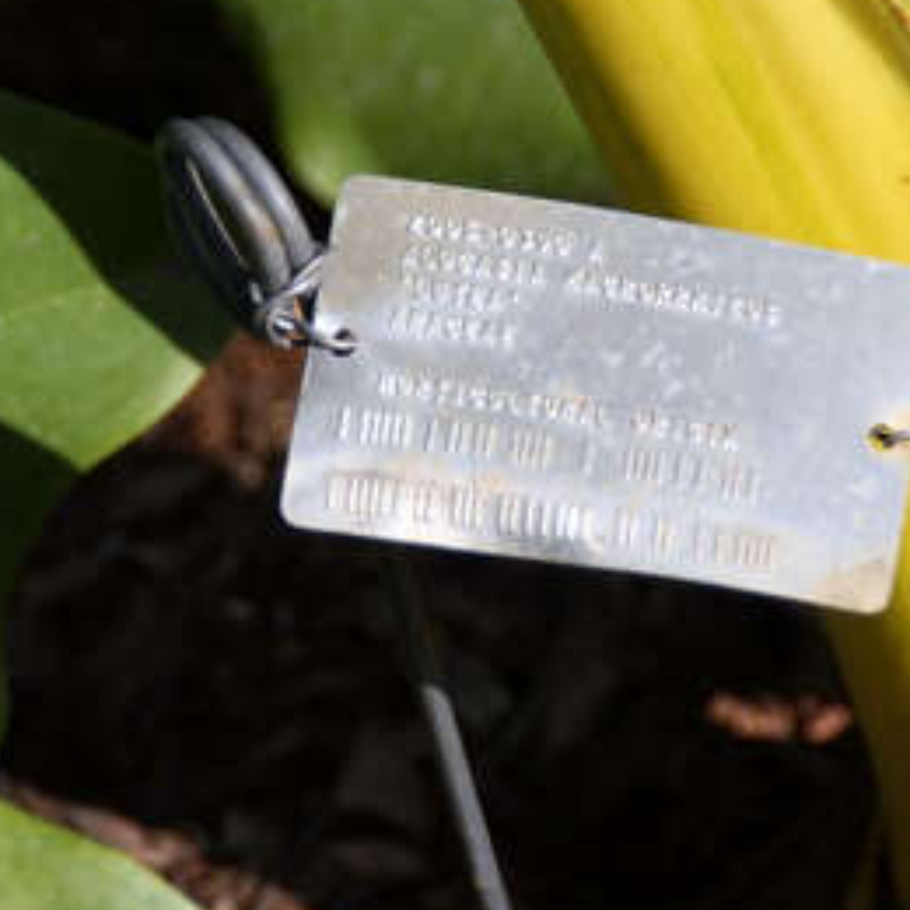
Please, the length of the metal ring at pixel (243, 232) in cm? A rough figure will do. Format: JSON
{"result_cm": 4}
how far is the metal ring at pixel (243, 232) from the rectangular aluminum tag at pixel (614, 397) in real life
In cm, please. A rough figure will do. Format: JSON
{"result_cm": 6}
